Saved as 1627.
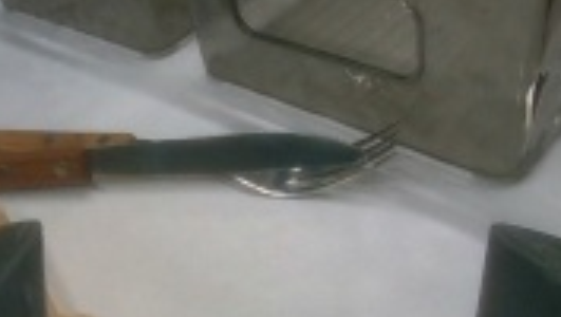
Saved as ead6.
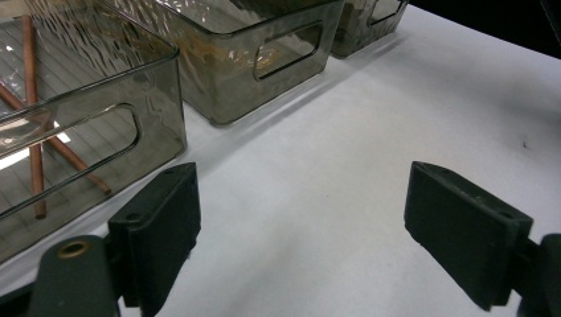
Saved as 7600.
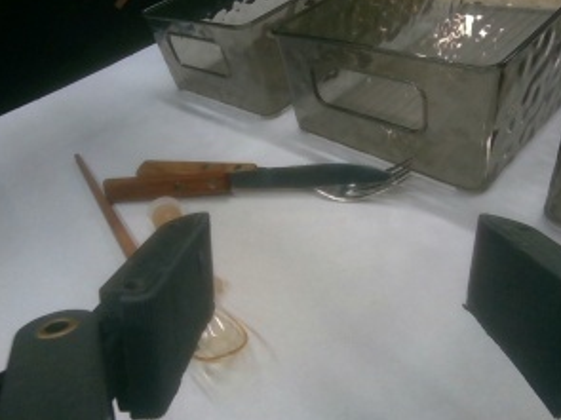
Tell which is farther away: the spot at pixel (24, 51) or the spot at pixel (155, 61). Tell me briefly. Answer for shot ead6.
The spot at pixel (24, 51), I'd say.

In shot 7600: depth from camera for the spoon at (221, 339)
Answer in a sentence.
The depth is 0.200 m.

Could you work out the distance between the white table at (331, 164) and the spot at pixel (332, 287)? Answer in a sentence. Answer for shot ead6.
They're about 0.091 m apart.

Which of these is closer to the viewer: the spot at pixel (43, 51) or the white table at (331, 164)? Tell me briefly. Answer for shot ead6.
Going with the white table at (331, 164).

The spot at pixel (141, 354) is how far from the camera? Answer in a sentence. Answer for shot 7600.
Its depth is about 0.069 m.

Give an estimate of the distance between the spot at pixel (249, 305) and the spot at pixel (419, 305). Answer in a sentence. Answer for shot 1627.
My estimate is 0.051 m.

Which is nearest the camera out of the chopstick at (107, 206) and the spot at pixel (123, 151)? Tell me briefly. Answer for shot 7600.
Going with the chopstick at (107, 206).

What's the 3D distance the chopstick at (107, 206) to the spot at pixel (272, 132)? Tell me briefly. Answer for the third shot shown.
roughly 0.134 m

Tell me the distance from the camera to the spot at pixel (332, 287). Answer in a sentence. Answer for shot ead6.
The spot at pixel (332, 287) sits about 0.158 m away.

